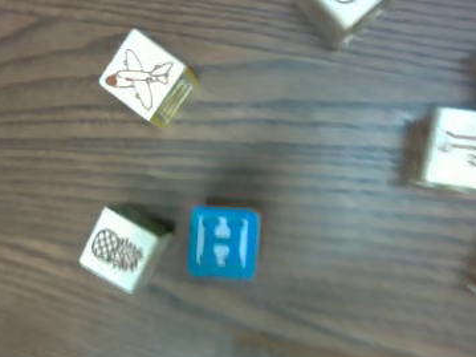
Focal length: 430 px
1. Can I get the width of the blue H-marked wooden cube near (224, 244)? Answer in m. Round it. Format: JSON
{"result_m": 0.03}
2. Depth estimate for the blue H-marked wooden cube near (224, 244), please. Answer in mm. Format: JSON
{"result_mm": 190}
